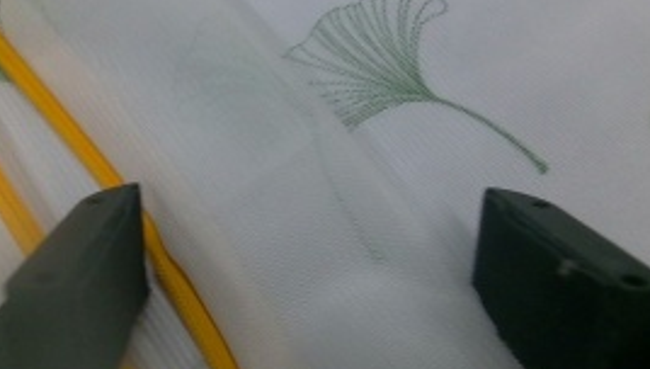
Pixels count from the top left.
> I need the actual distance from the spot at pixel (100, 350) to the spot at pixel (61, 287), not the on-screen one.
About 1.2 cm
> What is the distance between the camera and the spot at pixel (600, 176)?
About 11.7 cm
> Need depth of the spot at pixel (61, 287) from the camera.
About 6.0 cm
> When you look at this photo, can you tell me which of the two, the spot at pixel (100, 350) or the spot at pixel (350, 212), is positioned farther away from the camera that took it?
The spot at pixel (350, 212)
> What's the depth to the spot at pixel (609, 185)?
About 11.6 cm
